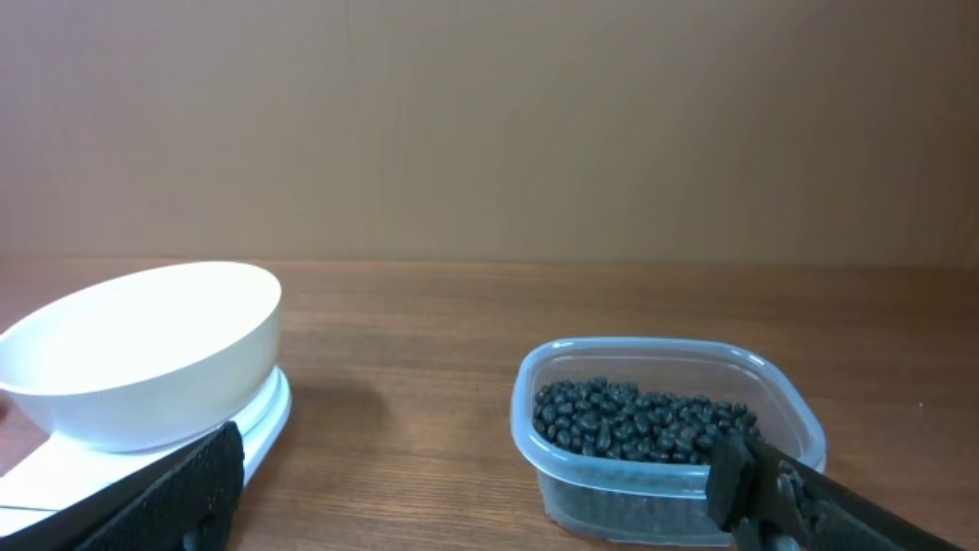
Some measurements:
Is the scale near x=66, y=472 leftwards compared to the claw?
yep
how far is the white bowl near x=138, y=360 off the gripper centerline, left or right, in mm?
264 left
Tool tip moves 600 millimeters along its heading. Still short of the white bowl near x=138, y=360 afterwards?
nope
Tool tip moves 100 millimeters along its heading. Still short of the scale near x=66, y=472 afterwards?
yep
